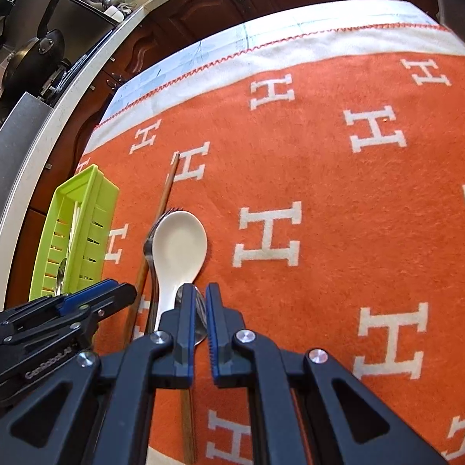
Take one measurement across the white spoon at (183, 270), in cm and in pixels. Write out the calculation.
Actual size: about 3.3 cm
Endpoints: (156, 270), (199, 270)
Size in pixels = 199 - 156 = 43 px
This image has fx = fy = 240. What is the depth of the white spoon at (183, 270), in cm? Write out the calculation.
Distance from the camera = focal length * actual size / size in pixels = 240 * 3.3 / 43 = 18.4 cm
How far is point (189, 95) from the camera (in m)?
0.276
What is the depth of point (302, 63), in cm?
19.0
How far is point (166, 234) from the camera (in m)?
0.173
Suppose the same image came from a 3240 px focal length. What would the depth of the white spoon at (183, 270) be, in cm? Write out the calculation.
Distance from the camera = focal length * actual size / size in pixels = 3240 * 3.3 / 43 = 248.7 cm
